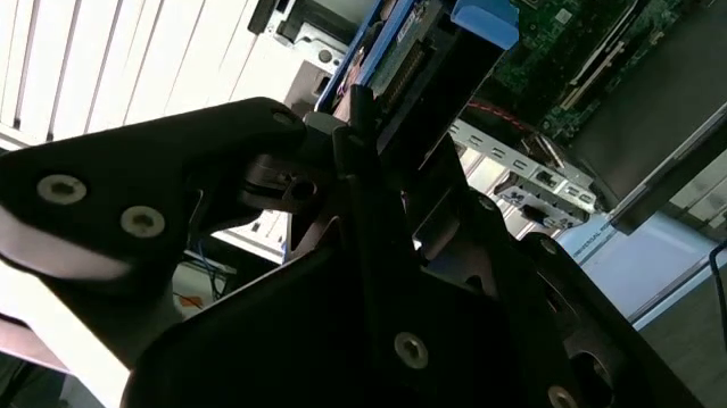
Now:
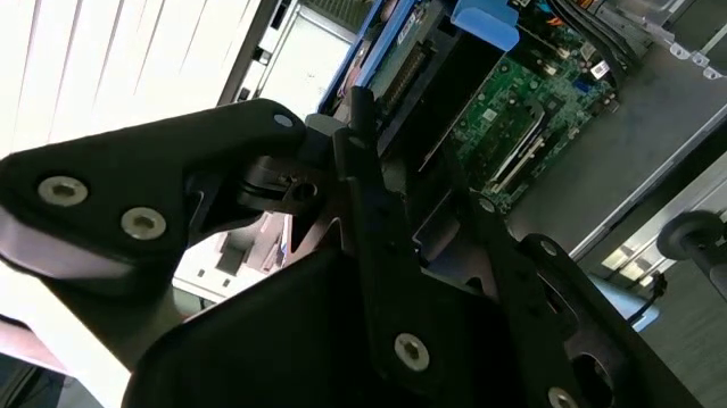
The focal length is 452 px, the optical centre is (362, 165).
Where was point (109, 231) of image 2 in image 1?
on the gripper
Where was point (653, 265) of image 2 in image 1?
[726, 203]
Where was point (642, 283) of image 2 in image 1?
[711, 224]
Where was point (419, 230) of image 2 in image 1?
moved
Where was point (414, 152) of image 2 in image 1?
moved
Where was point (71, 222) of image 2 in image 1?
on the gripper
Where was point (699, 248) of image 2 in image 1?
out of view
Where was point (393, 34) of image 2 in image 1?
moved
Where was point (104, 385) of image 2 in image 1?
on the gripper
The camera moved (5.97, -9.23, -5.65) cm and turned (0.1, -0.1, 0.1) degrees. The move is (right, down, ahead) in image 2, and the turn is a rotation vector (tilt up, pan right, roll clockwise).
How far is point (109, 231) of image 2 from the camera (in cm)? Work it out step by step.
Same point in image 1: it moves with the camera, so can't triangulate
Estimated depth: about 6.6 cm
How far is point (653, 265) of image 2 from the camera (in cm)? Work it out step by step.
Same point in image 1: (726, 203)
Lens distortion: small
Without the rotation = (726, 203) rotated by (-0.1, 0.1, -0.1) degrees = (727, 203)
Parallax in x = 727 - 653 = 74 px
Pixels from centre = 727 - 362 = 365 px
Depth = (focal length * move right - pixels from centre * move ahead) / parallax = (452 * 5.97 - 365 * (-5.65)) / 74 = (2698.44 - (-2062.25)) / 74 = 4760.69 / 74 = 64.3 cm
